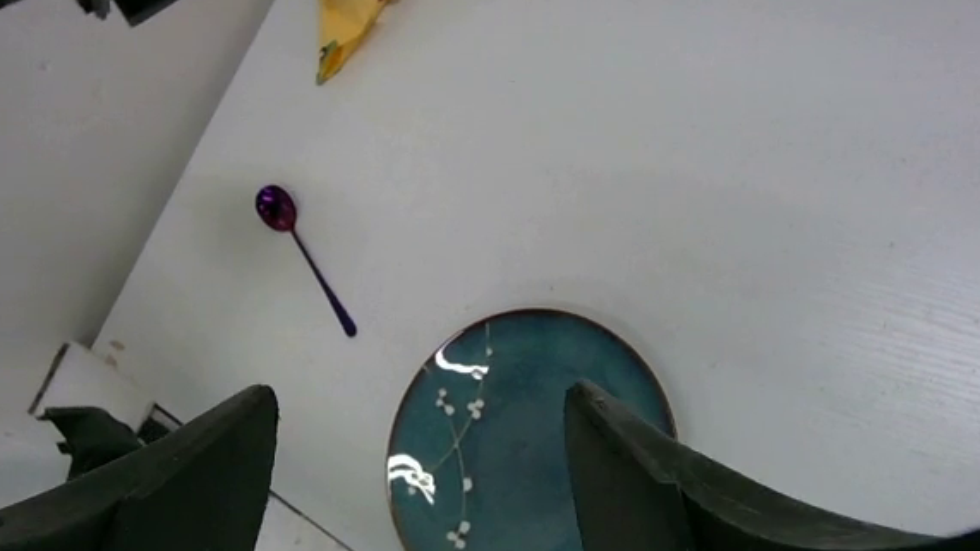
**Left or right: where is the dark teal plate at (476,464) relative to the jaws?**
Right.

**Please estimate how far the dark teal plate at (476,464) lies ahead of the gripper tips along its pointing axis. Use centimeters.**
14.9 cm.

